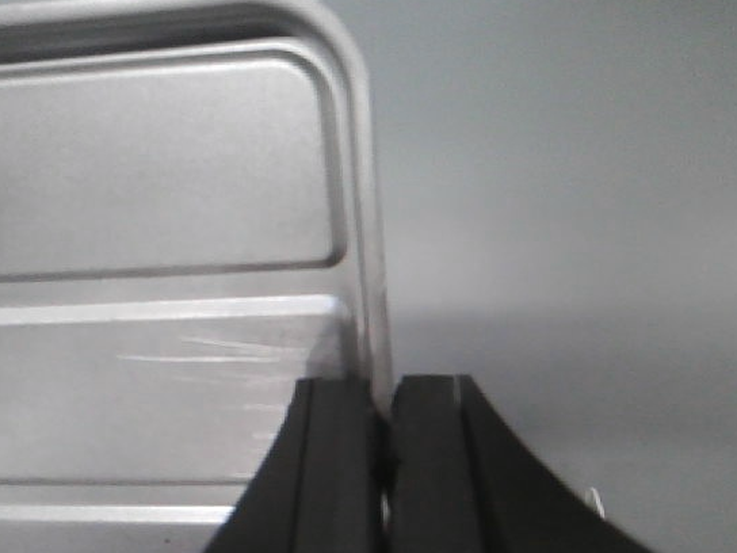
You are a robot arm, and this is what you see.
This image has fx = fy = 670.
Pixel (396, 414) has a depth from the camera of 101 mm.
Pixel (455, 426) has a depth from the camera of 97 mm.
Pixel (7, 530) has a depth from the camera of 146 mm.
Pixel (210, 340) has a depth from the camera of 128 mm.
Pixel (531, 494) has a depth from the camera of 79 mm.
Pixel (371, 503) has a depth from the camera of 82 mm.
